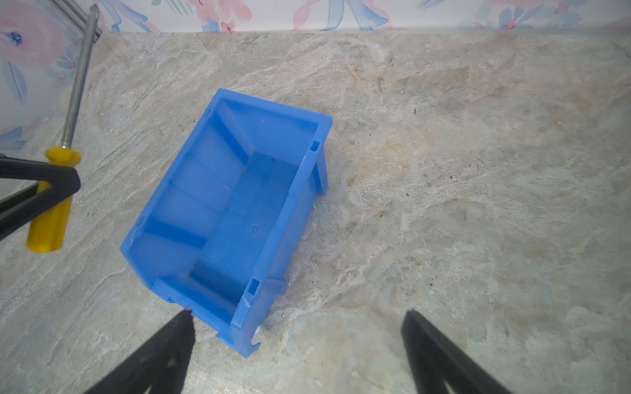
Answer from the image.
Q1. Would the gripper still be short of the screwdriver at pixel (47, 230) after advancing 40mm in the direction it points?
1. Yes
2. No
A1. 1

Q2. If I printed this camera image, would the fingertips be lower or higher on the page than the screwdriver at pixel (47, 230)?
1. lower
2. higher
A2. 1

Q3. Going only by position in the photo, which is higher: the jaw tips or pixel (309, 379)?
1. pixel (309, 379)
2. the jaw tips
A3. 2

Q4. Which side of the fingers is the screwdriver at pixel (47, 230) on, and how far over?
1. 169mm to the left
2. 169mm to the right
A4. 1

